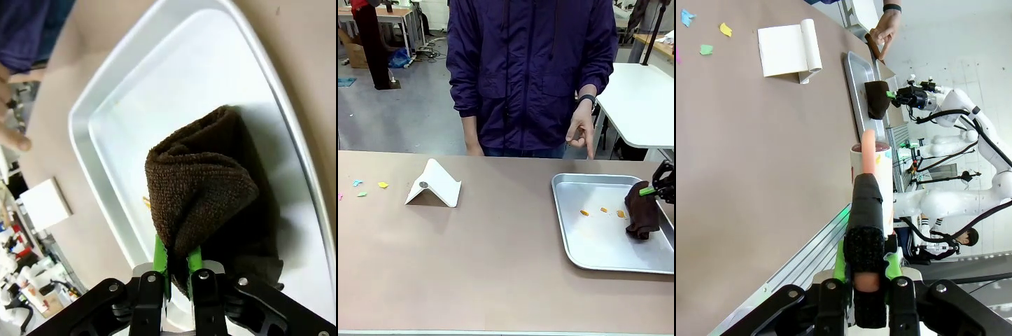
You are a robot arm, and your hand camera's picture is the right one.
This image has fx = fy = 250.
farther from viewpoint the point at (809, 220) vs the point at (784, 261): The point at (809, 220).
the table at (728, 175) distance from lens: 34 centimetres.
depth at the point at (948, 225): 380 centimetres.
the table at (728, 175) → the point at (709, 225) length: 8 centimetres.
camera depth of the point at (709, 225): 30 centimetres.
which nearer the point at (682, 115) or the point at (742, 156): The point at (682, 115).
